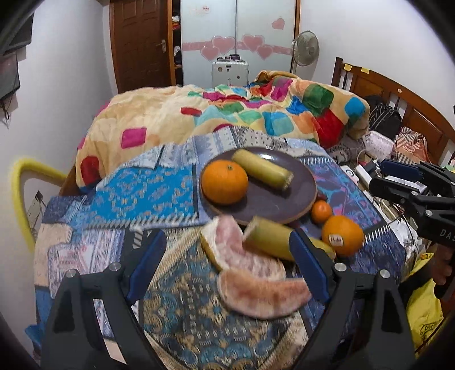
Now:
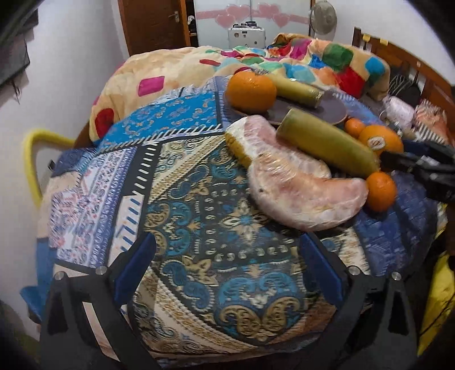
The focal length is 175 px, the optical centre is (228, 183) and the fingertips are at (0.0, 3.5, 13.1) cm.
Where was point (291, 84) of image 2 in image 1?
[262, 167]
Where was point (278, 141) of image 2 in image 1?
[244, 247]
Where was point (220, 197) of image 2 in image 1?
[197, 292]
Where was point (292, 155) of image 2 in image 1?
[254, 260]
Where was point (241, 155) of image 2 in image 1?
[213, 259]
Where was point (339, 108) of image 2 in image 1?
[308, 190]
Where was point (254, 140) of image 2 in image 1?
[223, 249]
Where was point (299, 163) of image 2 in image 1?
[259, 268]
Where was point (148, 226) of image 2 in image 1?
[146, 310]
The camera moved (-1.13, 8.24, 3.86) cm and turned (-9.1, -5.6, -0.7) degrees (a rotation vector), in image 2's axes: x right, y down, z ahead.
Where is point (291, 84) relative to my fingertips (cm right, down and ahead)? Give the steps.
Same point in image 1: (262, 167)
Lens distortion: too large to triangulate
Estimated depth ≈ 22.6 cm
Right of the camera ≈ 9.7 cm
Down from the camera ≈ -15.2 cm
Offset = (right, down, depth) - fingertips = (9.7, -15.2, 22.6) - (0.0, 3.5, 13.1) = (9.7, -18.7, 9.5) cm
Would closing now pinch that exact spot? no
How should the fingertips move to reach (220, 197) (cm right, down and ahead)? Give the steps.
Same point in image 1: (197, 292)
Lens distortion: too large to triangulate
Estimated depth ≈ 15.1 cm
Right of the camera = (x - centre x) × depth / focal length = (220 - 228) × 15.1 / 175 = -0.7 cm
Down from the camera = (y - centre y) × depth / focal length = (197 - 183) × 15.1 / 175 = 1.2 cm
Offset = (right, down, depth) - fingertips = (-0.7, 1.2, 15.1) - (0.0, 3.5, 13.1) = (-0.7, -2.3, 2.0) cm
Would closing now pinch that exact spot? no
